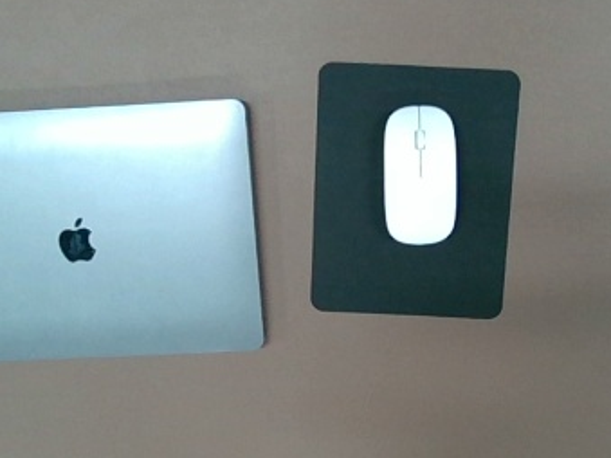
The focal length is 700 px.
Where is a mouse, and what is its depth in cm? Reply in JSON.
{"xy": [419, 130], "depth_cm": 55.7}
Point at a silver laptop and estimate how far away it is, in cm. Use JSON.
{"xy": [74, 233], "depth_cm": 58.4}
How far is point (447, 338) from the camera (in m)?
0.61
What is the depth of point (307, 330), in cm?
60.7
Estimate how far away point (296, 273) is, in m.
0.60
